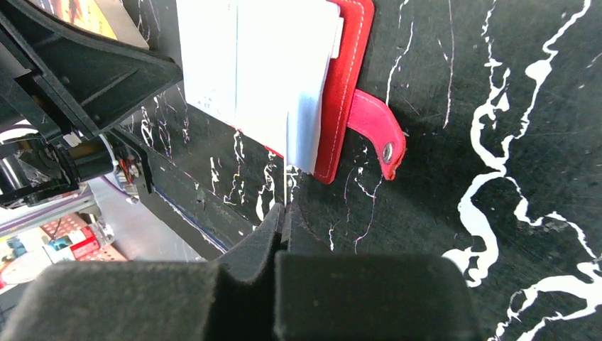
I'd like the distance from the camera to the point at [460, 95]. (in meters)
about 0.130 m

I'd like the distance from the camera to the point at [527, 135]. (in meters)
about 0.120 m

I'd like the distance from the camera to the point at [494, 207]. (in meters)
about 0.138 m

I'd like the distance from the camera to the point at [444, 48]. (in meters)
about 0.127 m

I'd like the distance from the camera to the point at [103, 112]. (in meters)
about 0.218 m

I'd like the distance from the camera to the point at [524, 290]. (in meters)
about 0.143 m

